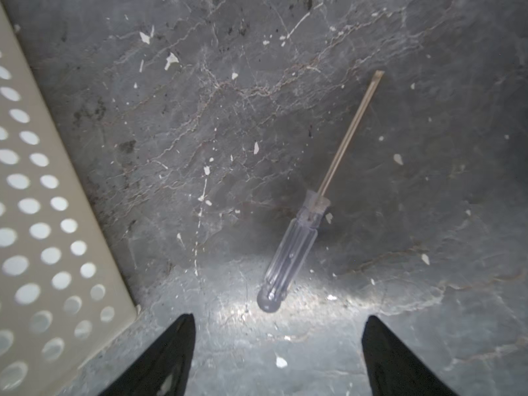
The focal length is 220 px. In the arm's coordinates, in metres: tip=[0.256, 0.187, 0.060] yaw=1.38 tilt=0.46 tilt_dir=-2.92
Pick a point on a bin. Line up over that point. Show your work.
Bin: pixel (27, 205)
Spot straight below the gripper: (302, 277)
Offset right in the picture ≈ -0.154 m
Offset up in the picture ≈ 0.044 m
Picture right, in the arm's axes = (cos(yaw), sin(yaw)) = (cos(1.38), sin(1.38)) = (0.190, 0.982)
Picture up, in the arm's axes = (-sin(yaw), cos(yaw)) = (-0.982, 0.190)
Move = offset right × picture right + offset up × picture up = -0.154 × (0.190, 0.982) + 0.044 × (-0.982, 0.190) = (-0.072, -0.143) m
New position = tip + move = (0.256, 0.187) + (-0.072, -0.143) = (0.184, 0.044) m
Distance to move = √((-0.072)² + (-0.143)²) = 0.160 m
Lined up before moving (within 0.02 m)? 0.160 ≥ 0.02, so no
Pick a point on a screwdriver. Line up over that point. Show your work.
Screwdriver: pixel (291, 253)
Spot straight below the gripper: (302, 277)
Offset right in the picture ≈ -0.007 m
Offset up in the picture ≈ 0.015 m
Picture right, in the arm's axes = (cos(yaw), sin(yaw)) = (cos(1.38), sin(1.38)) = (0.190, 0.982)
Picture up, in the arm's axes = (-sin(yaw), cos(yaw)) = (-0.982, 0.190)
Move = offset right × picture right + offset up × picture up = -0.007 × (0.190, 0.982) + 0.015 × (-0.982, 0.190) = (-0.016, -0.004) m
New position = tip + move = (0.256, 0.187) + (-0.016, -0.004) = (0.240, 0.183) m
Distance to move = √((-0.016)² + (-0.004)²) = 0.016 m
Lined up before moving (within 0.02 m)? 0.016 < 0.02, so yes
